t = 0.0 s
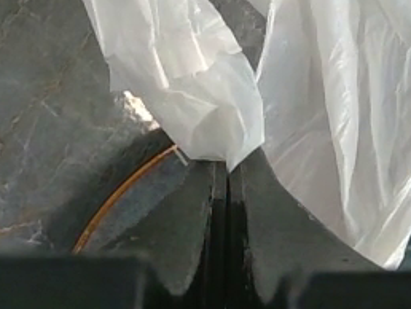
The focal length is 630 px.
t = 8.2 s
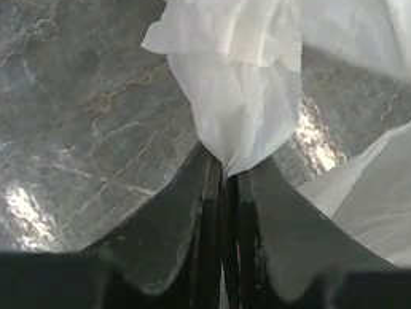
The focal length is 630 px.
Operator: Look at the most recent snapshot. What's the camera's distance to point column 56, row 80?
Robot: 29.1 centimeters.
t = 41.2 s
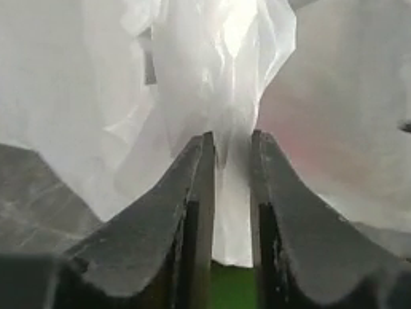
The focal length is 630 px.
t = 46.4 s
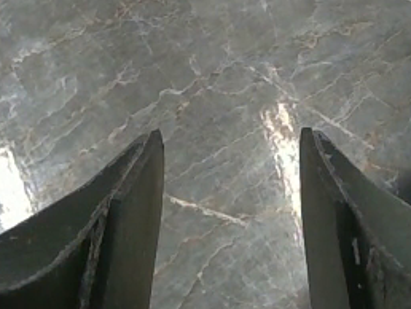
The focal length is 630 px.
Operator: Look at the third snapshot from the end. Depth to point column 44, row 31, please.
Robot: 28.7 centimeters.
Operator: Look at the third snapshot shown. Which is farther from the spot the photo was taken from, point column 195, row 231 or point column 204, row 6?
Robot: Point column 204, row 6.
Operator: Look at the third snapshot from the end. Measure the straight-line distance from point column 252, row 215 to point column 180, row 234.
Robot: 1.4 centimeters.
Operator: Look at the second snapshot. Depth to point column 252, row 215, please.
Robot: 9.9 centimeters.
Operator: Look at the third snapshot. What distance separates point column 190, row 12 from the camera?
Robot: 15.1 centimeters.
